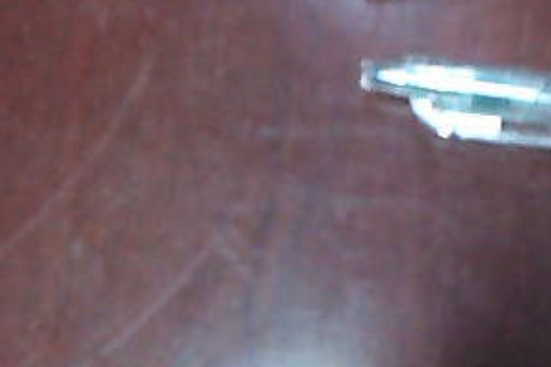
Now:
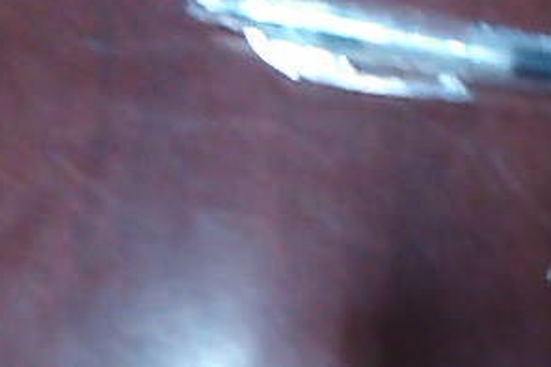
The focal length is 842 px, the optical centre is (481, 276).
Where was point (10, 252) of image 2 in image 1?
[183, 311]
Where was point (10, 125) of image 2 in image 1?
[190, 199]
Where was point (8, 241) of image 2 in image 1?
[182, 301]
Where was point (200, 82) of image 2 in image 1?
[355, 165]
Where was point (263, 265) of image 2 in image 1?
[403, 332]
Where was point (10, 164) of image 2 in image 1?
[188, 234]
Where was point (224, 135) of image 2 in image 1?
[374, 211]
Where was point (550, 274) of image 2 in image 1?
out of view
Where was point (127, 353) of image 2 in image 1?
out of view
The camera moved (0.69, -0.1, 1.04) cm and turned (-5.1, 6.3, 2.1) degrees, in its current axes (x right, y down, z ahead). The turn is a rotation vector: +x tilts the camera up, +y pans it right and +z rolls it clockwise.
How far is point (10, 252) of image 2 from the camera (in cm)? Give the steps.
Match in image 1: (183, 311)
Lens distortion: small
With the camera's turn undone = (183, 311) rotated by (5.1, -6.3, -2.1) degrees = (74, 249)
Disparity in x = 74 - 10 = 64 px
Pixels from centre = 74 - 481 = -407 px
Depth = (focal length * move right - pixels from centre * move ahead) / disparity = (842 * 0.69 - (-407) * 1.04) / 64 = (580.98 - (-423.28)) / 64 = 1004.26 / 64 = 15.7 cm
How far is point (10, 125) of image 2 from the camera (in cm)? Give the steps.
Match in image 1: (190, 199)
Lens distortion: small
With the camera's turn undone = (190, 199) rotated by (5.1, -6.3, -2.1) degrees = (73, 130)
Disparity in x = 73 - 10 = 63 px
Pixels from centre = 73 - 481 = -408 px
Depth = (focal length * move right - pixels from centre * move ahead) / disparity = (842 * 0.69 - (-408) * 1.04) / 63 = (580.98 - (-424.32)) / 63 = 1005.3 / 63 = 16.0 cm
